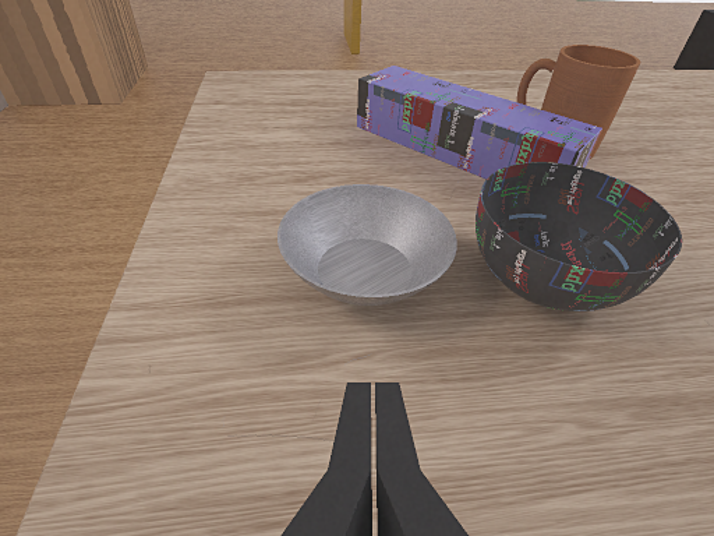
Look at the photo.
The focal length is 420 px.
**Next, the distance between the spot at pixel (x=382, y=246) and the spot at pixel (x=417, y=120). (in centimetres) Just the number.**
18

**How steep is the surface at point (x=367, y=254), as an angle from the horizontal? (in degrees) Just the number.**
0

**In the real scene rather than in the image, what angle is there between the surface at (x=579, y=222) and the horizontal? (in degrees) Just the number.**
58

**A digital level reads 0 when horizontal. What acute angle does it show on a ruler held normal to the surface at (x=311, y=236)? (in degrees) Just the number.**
39

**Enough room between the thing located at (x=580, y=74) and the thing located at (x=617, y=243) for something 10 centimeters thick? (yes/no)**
yes

